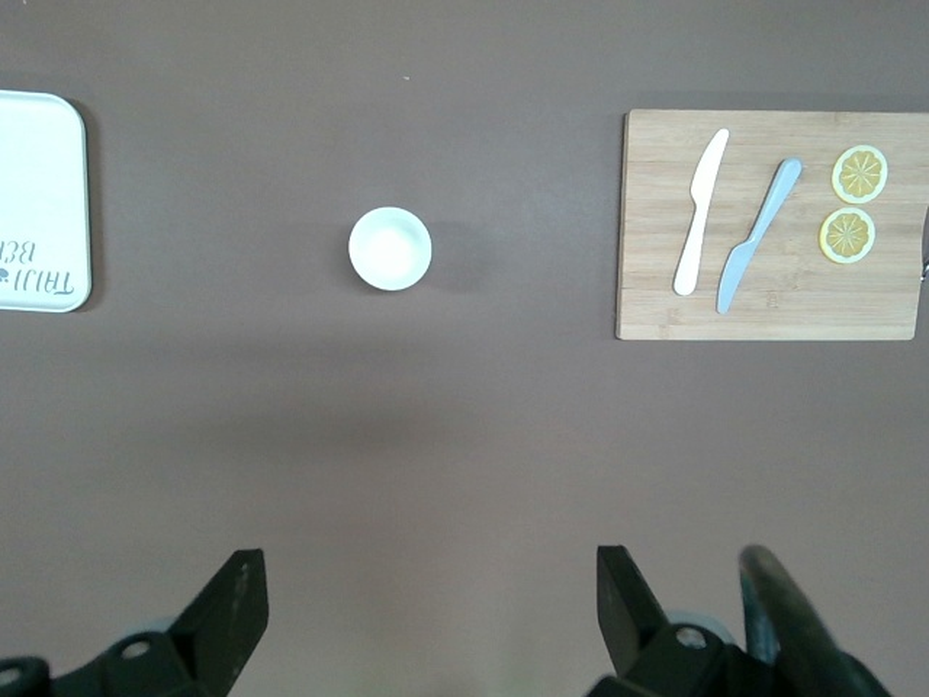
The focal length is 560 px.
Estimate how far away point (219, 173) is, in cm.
58.4
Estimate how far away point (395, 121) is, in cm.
57.9
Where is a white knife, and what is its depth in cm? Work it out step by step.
Position in the image: (707, 167)
Edges: (680, 293), (716, 133)
Size in the image = sqrt((716 - 680)^2 + (293 - 133)^2) = 164 px
Real size: about 16.7 cm
Depth = focal length * real size / size in the image = 560 * 16.7 / 164 = 57.0 cm
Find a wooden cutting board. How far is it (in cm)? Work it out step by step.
Position in the image: (794, 294)
Edges: (772, 112), (772, 339)
Size in the image = 339 - 112 = 227 px
Real size: about 23.7 cm
Depth = focal length * real size / size in the image = 560 * 23.7 / 227 = 58.5 cm
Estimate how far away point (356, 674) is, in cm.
67.0
